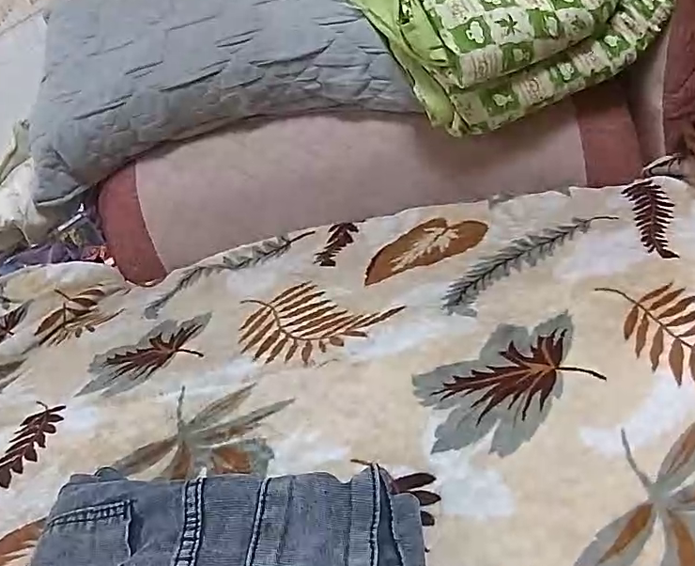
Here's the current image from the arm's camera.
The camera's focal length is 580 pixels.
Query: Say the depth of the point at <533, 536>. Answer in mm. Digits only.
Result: 302
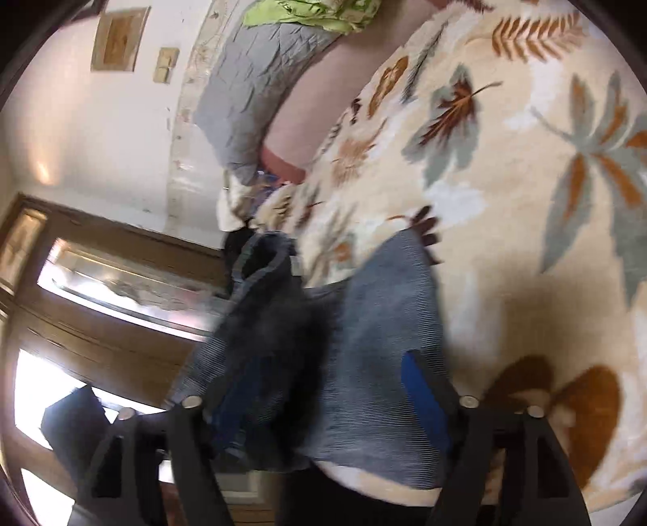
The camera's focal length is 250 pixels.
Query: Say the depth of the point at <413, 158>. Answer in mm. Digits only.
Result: 241
